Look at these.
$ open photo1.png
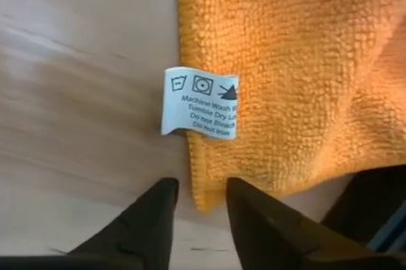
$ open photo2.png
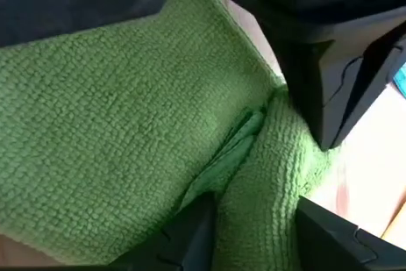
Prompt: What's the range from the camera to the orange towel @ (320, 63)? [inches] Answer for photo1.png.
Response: About 3.2 inches.

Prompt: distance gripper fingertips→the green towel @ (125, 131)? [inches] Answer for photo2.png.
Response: About 2.1 inches.

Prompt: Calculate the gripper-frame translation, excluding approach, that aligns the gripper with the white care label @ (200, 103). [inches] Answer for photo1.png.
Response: Needs 0.2 inches to the left and 1.4 inches up to point at the white care label @ (200, 103).

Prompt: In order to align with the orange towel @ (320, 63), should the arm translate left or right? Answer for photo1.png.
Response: Easy: right.

